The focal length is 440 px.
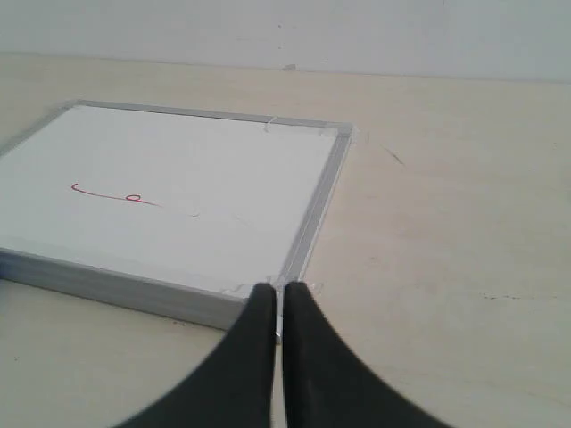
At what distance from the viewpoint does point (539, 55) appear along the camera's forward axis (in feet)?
1.906

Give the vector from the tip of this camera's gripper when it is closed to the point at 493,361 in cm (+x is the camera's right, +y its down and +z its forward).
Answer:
(13.4, 7.3, 16.2)

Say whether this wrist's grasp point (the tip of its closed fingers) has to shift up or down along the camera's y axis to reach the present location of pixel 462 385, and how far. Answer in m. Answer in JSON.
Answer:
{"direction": "down", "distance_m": 0.084}

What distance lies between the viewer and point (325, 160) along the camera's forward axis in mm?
477

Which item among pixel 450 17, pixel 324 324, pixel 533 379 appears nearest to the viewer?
pixel 324 324

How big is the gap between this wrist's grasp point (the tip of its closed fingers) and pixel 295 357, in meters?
0.036

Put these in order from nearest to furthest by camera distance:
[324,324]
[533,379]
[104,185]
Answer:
[324,324], [533,379], [104,185]

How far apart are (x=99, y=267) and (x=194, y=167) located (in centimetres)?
15.6

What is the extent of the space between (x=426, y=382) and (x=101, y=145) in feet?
1.446

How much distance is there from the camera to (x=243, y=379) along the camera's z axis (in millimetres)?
72

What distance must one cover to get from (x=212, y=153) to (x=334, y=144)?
139mm

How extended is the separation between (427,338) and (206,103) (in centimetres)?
44.0

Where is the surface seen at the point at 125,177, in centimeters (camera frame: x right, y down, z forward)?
(-17.1, -2.0, 47.5)

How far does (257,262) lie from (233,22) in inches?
17.77

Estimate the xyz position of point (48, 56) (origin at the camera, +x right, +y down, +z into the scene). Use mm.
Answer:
(-437, -260, 824)

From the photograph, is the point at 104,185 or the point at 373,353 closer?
the point at 373,353

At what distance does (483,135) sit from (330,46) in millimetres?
265

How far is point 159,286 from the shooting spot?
1.060ft

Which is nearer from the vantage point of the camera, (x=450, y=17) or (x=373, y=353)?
(x=373, y=353)

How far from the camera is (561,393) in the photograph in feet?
0.863

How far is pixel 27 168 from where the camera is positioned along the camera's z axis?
50.1 centimetres

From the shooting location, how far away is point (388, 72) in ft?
2.139

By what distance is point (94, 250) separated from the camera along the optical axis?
38.6cm

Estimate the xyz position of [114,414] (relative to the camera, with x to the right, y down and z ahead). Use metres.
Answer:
(-0.104, 0.134, 0.273)

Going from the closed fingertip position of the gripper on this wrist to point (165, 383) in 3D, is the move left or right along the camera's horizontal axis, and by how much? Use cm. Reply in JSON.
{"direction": "left", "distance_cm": 7.6}

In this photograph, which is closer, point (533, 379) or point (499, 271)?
point (533, 379)

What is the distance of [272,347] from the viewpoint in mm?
86
